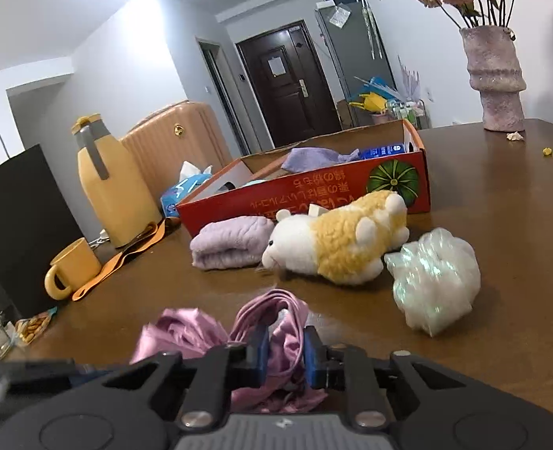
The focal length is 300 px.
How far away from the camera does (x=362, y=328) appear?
7.52 inches

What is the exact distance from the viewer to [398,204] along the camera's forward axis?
0.235 m

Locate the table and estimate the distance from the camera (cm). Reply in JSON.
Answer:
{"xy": [503, 294], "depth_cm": 16.2}

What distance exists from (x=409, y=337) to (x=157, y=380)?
15.8 centimetres

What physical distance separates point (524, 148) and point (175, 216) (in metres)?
0.701

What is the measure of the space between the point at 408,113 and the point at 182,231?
5.957 feet

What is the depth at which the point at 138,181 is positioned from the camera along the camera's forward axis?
2.062 feet

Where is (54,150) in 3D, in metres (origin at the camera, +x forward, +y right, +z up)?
(3.209, -3.127, 1.168)

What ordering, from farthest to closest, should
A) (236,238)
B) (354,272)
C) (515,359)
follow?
(236,238)
(354,272)
(515,359)

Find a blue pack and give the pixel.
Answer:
(388,150)

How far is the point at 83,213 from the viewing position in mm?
3581

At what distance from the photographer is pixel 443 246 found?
159mm

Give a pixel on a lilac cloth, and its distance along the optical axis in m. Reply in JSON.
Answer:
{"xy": [312, 157], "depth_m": 0.483}

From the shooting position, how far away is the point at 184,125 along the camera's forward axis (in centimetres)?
64.1

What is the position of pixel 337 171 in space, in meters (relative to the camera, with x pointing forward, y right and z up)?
(0.309, 0.064, 0.058)

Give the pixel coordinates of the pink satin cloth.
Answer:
(281, 334)

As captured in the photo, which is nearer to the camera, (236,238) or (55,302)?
(236,238)

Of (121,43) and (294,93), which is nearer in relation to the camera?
(121,43)

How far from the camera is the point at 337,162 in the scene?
0.463m

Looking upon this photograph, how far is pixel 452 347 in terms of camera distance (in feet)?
0.481

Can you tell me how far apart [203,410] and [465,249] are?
181 millimetres
